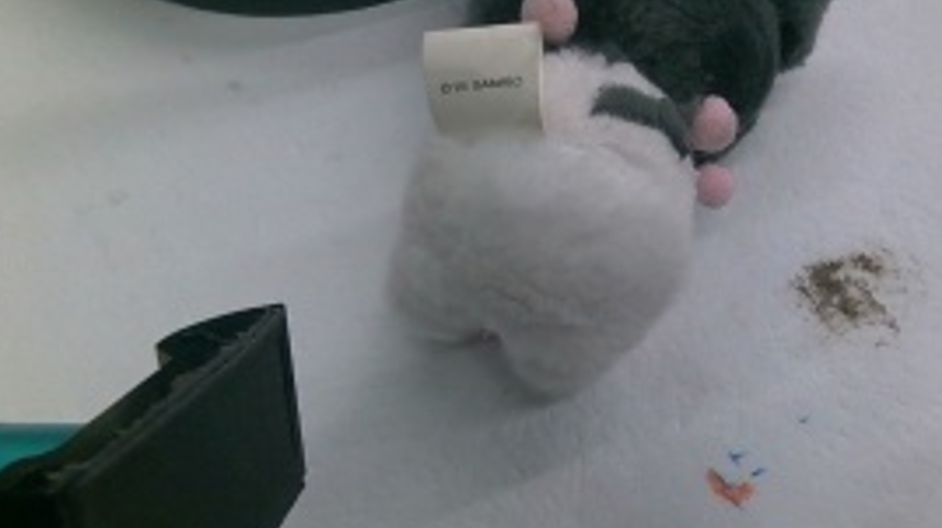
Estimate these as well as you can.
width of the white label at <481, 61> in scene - 1.6 cm
